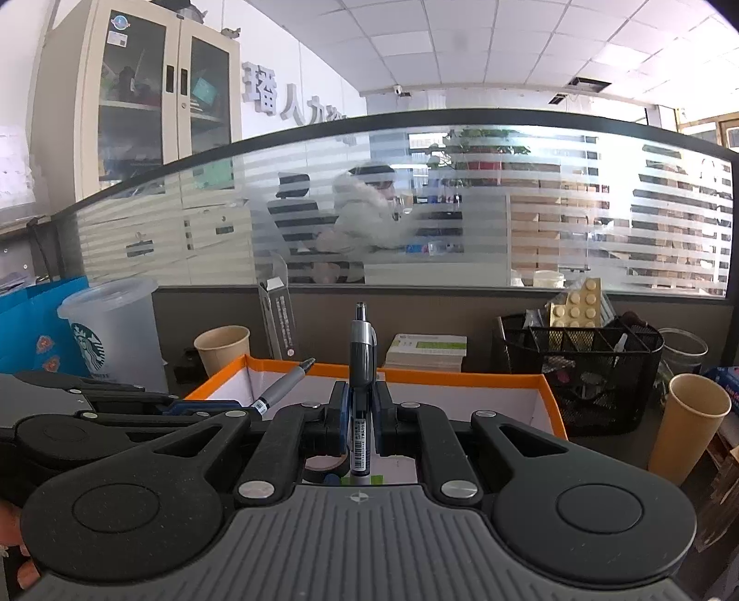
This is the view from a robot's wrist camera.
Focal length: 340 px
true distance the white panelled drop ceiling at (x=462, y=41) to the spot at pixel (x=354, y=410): 377.8 centimetres
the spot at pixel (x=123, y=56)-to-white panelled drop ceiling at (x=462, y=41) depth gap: 190.5 centimetres
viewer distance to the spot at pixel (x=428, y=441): 7.5 centimetres
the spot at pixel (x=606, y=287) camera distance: 35.2 centimetres
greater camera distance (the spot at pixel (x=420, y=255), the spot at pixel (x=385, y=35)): the spot at pixel (x=385, y=35)
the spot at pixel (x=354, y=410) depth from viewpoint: 11.8 centimetres
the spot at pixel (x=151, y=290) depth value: 40.9 centimetres
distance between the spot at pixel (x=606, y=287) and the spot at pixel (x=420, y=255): 24.9 centimetres
